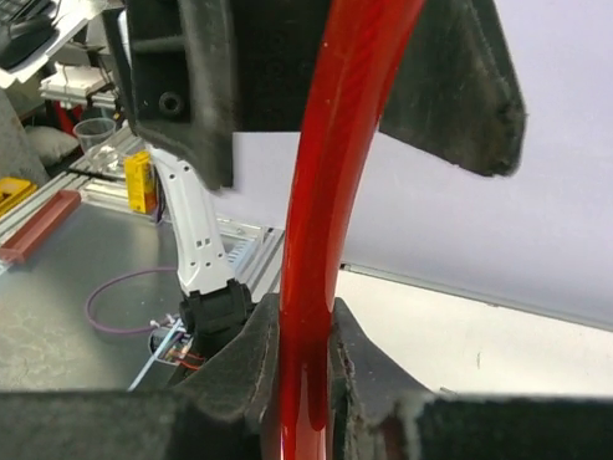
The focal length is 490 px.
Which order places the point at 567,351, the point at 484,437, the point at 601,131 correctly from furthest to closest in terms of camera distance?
the point at 567,351 > the point at 601,131 > the point at 484,437

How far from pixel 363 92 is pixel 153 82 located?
7.9cm

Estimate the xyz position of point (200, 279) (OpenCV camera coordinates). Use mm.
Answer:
(-128, 60, 591)

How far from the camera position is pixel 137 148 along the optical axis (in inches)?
46.31

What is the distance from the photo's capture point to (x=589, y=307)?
835 mm

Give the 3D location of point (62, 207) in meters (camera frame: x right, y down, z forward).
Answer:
(-0.479, -0.045, 0.955)

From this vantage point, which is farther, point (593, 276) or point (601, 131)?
point (593, 276)

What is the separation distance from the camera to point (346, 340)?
0.338 feet

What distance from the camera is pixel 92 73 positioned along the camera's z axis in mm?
1429

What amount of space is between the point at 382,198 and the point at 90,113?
3.224 ft

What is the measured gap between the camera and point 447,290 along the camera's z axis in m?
0.866

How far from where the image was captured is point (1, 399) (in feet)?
0.112

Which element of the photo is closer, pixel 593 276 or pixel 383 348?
pixel 383 348

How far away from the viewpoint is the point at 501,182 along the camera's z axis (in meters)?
0.757

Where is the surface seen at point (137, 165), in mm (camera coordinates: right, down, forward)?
(-319, -120, 921)

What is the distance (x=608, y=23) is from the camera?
59.4 cm

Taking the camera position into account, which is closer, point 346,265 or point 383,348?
point 383,348

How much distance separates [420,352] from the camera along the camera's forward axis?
72.5cm

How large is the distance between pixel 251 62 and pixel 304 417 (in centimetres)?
9.8

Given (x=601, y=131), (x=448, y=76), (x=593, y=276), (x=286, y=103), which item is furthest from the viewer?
(x=593, y=276)

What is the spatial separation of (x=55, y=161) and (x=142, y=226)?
195.4cm

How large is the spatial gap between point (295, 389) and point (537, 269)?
81.6cm

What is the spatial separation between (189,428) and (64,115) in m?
2.939
